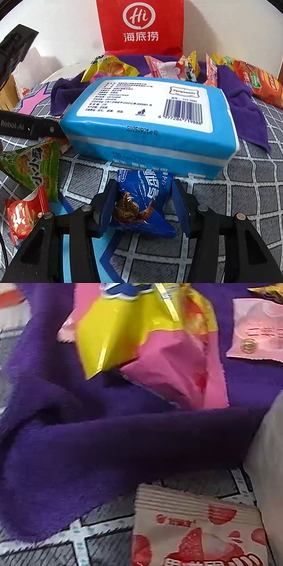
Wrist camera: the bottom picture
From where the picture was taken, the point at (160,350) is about 135 mm away.
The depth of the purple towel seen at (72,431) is 109 mm.
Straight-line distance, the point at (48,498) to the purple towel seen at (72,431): 31 mm.
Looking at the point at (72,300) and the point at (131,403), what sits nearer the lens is the point at (131,403).
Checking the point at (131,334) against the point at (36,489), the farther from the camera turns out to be the point at (131,334).
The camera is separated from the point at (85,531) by 122 mm.
